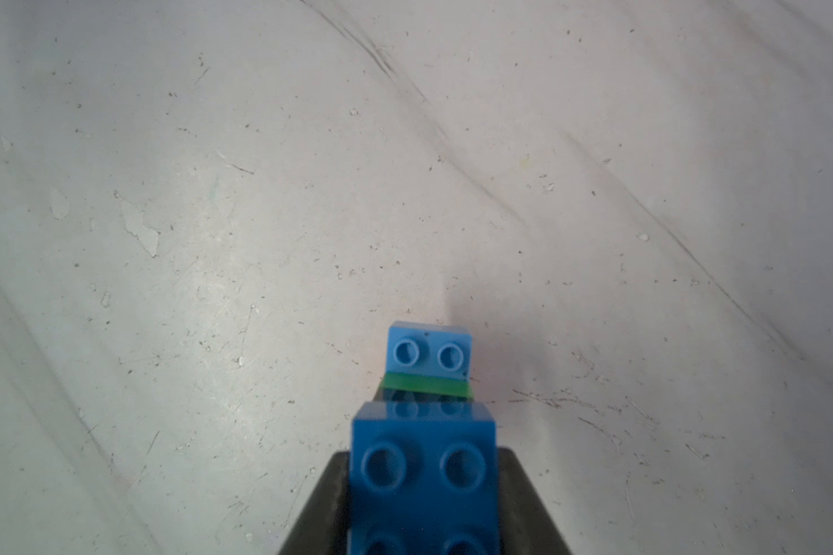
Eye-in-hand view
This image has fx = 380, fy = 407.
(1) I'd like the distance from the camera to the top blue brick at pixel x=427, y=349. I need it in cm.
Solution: 12.7 cm.
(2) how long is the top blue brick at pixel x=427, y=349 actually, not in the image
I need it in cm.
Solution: 2.8 cm.
